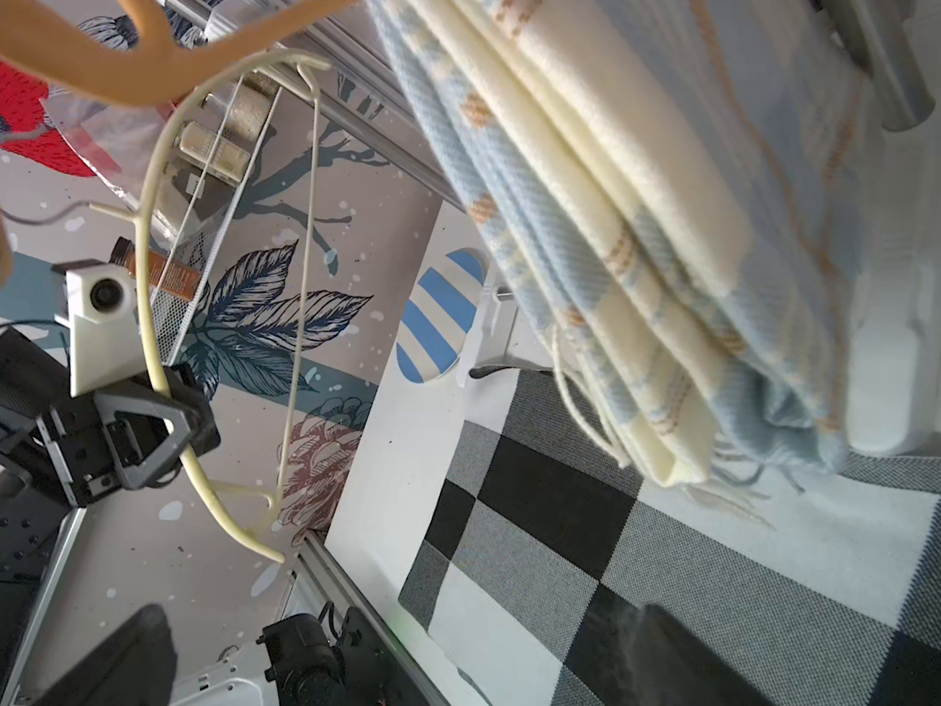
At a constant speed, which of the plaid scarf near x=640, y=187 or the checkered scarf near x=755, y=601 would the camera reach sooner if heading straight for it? the plaid scarf
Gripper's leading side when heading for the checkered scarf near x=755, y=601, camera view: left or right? right
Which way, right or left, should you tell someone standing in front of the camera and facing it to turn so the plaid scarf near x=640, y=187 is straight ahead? left
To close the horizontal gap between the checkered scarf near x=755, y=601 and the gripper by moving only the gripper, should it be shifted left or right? right
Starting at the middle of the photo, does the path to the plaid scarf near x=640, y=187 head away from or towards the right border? towards
